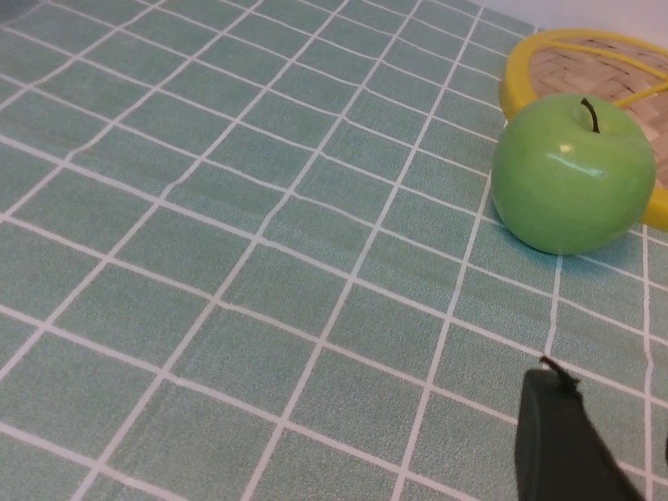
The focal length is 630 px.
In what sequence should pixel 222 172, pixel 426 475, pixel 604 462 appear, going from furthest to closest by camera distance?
pixel 222 172
pixel 426 475
pixel 604 462

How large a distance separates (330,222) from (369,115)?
0.101m

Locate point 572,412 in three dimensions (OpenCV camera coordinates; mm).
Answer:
(37, 25, 95)

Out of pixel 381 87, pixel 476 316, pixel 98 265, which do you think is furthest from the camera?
pixel 381 87

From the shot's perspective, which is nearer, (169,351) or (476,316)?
(169,351)

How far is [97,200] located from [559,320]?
0.219 m

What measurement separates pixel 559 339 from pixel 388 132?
0.158 metres

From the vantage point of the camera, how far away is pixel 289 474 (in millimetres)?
217

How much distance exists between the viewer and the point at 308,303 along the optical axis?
0.884 feet

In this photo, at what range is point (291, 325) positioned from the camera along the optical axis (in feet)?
0.852

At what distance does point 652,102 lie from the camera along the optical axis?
1.301ft

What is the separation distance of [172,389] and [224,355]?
0.023 meters

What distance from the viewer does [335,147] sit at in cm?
35.0

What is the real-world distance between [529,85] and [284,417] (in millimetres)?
284

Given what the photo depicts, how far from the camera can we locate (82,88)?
13.36 inches

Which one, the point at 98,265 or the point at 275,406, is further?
the point at 98,265

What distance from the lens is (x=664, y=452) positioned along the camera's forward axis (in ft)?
0.360

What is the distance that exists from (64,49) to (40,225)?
0.136m

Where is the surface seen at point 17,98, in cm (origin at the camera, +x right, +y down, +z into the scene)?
(-15.4, -7.5, 32.2)

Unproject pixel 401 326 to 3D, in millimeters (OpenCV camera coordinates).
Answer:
(29, 33, 271)

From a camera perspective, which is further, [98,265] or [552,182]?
[552,182]

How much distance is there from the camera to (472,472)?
0.758ft

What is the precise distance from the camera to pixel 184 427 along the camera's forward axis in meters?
0.222
